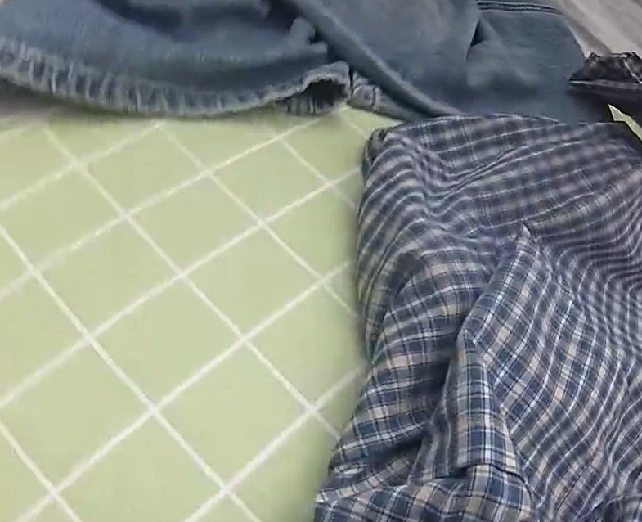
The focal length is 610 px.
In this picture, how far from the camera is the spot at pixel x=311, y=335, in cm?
About 25.2 centimetres
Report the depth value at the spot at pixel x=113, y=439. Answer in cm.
About 20.0 centimetres
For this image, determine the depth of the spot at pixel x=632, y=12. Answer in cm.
About 50.3 centimetres
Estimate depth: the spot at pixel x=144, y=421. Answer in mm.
About 208 millimetres
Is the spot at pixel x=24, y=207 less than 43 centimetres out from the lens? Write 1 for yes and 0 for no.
1
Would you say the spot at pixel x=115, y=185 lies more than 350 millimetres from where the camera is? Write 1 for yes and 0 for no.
0
